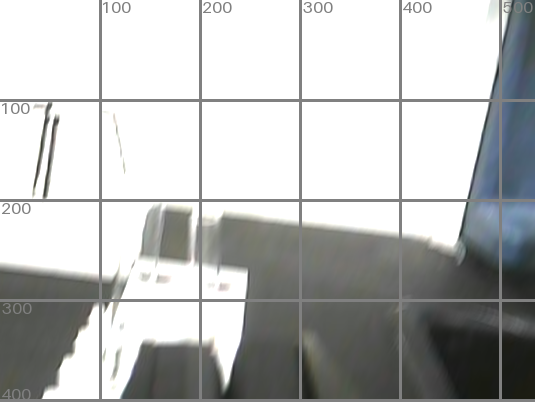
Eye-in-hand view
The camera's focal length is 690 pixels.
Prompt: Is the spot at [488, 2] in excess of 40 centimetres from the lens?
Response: Yes

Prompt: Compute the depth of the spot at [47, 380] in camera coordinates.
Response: I'd estimate 44.2 centimetres.

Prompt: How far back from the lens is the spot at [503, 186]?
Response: 76.0 centimetres from the camera.

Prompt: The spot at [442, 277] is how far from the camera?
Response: Looks like 69.1 centimetres.

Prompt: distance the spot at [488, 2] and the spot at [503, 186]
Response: I'd say 19.3 centimetres.

